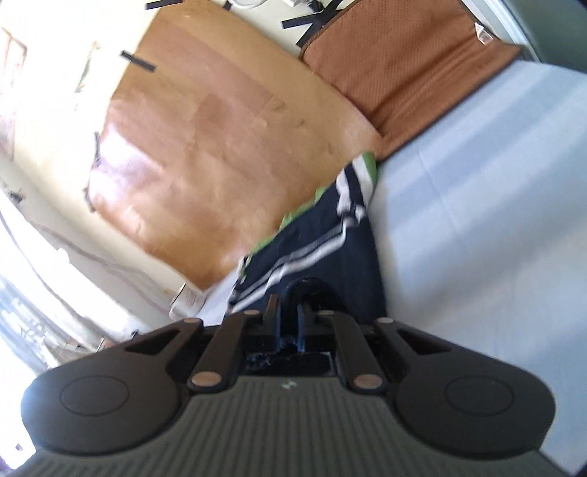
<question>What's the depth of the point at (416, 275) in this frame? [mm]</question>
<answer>Somewhere near 199 millimeters.</answer>
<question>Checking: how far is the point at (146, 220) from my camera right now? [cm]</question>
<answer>About 77.9 centimeters from the camera.</answer>
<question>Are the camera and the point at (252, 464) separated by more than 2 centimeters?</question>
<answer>yes</answer>
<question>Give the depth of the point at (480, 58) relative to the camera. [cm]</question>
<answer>Around 30.0 centimeters.</answer>
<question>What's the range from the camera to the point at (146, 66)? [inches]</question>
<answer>19.8 inches.</answer>
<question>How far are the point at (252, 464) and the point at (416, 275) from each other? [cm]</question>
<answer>Best guess: 19.9 centimeters.</answer>
